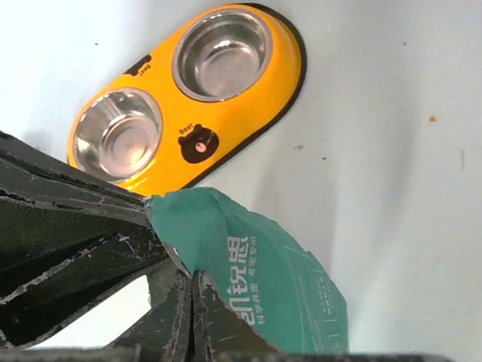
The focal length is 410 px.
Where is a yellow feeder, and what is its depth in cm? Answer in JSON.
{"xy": [201, 96], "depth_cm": 52.9}
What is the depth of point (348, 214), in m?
0.480
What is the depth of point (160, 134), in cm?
53.5
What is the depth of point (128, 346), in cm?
8.0
